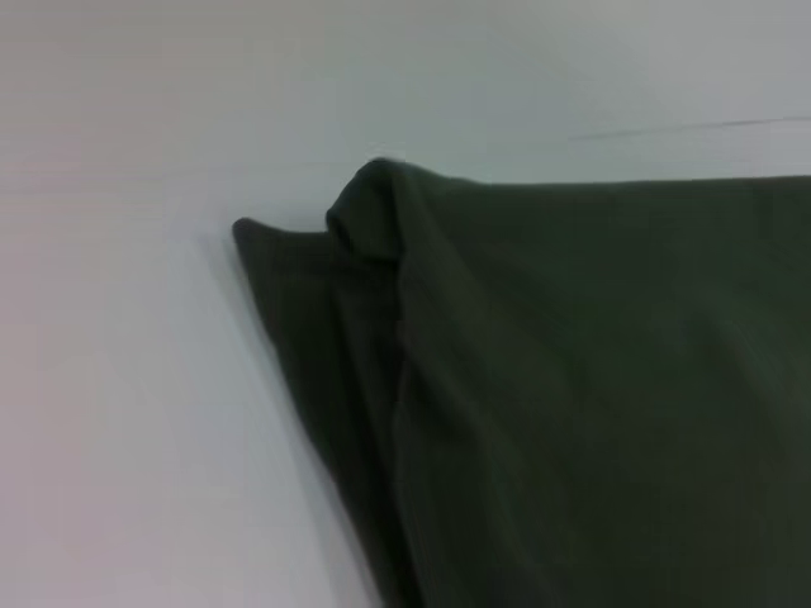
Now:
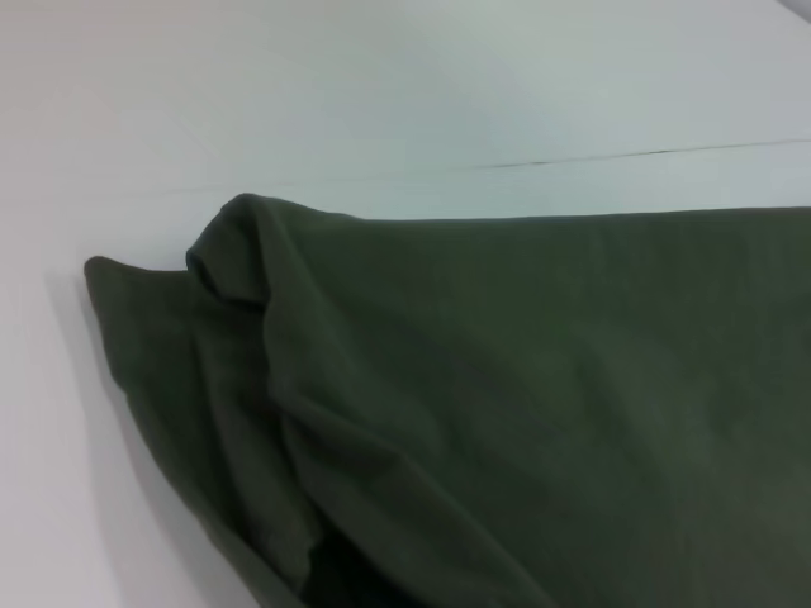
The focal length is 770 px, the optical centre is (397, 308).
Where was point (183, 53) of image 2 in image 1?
[299, 30]
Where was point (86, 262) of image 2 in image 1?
[234, 224]
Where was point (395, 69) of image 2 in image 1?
[498, 40]
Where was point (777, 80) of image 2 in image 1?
out of view
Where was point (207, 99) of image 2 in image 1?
[324, 73]
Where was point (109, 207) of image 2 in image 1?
[247, 174]
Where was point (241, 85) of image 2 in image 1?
[354, 59]
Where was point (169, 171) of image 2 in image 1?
[296, 141]
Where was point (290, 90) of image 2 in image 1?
[400, 63]
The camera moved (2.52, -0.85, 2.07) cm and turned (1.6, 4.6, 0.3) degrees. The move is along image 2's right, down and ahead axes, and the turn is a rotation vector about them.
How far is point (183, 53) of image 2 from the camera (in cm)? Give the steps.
Same point in image 1: (299, 30)
Lens distortion: small
Without the rotation = (299, 30) rotated by (-1.6, -4.6, -0.3) degrees = (235, 51)
Parallax in x = 235 - 183 = 52 px
Pixels from centre = 235 - 397 = -162 px
Depth = (focal length × move right - pixels from centre × move ahead) / parallax = (770 × 2.52 - (-162) × 2.07) / 52 = (1940.4 - (-335.34)) / 52 = 2275.74 / 52 = 43.8 cm
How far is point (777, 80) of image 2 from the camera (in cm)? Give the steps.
Same point in image 1: out of view, so can't triangulate
Depth by eye ≈ 70.3 cm
